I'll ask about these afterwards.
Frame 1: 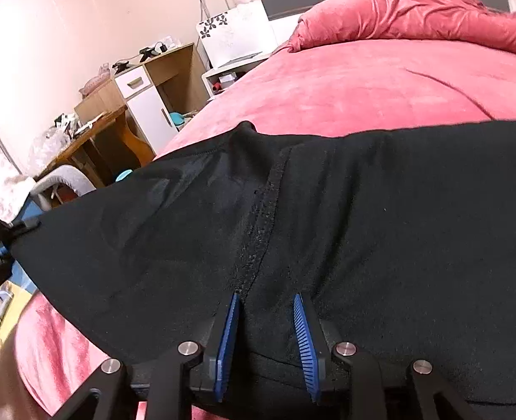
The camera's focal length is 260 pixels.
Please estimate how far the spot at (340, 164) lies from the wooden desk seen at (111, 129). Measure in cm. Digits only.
151.2
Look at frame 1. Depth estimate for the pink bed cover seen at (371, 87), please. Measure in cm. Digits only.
34.8
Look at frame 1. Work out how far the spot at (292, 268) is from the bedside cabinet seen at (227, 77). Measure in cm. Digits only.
186.2
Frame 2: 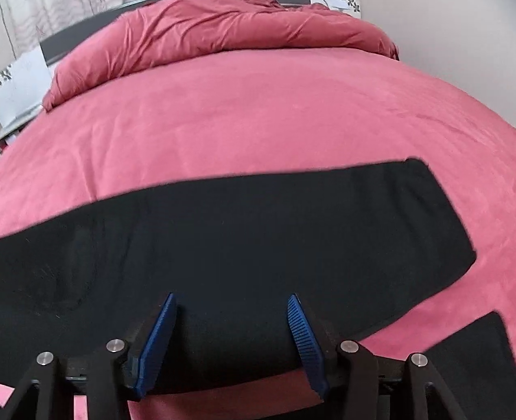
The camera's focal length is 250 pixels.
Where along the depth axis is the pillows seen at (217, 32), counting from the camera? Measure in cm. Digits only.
76.8
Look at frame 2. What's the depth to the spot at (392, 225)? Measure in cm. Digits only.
18.8
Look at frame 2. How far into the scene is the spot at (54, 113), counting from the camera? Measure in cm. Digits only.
60.9
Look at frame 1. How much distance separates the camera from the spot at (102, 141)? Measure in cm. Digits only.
139.9
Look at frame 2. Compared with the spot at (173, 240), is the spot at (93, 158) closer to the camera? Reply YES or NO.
NO
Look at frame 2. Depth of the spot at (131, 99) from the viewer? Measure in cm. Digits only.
50.8
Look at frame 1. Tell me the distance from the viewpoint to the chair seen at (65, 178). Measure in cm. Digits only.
72.7
